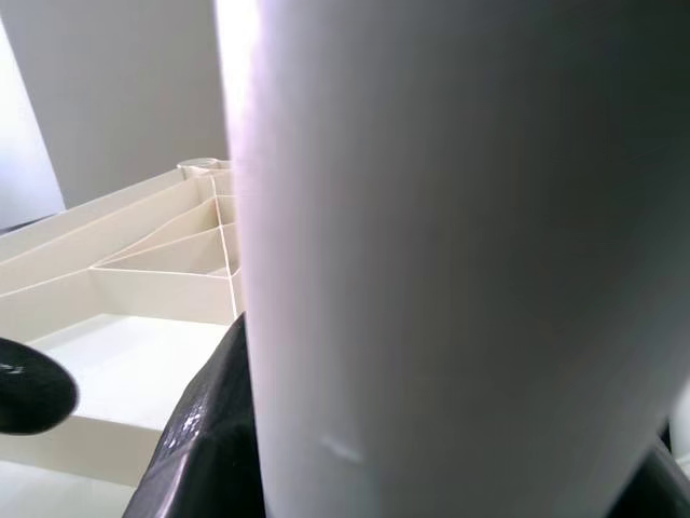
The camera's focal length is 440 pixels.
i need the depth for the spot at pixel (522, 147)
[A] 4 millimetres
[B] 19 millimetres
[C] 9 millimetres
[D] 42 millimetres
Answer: D
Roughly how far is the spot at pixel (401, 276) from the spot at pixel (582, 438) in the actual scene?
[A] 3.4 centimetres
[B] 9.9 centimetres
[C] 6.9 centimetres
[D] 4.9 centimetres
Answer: A
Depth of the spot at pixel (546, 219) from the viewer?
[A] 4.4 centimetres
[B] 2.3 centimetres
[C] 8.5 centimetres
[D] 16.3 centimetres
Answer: A
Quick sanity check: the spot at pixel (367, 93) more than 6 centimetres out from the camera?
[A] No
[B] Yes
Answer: A
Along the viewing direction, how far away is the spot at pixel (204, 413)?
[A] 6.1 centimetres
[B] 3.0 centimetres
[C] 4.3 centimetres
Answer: A
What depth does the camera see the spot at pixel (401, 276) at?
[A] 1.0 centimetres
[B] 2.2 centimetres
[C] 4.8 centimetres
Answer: C
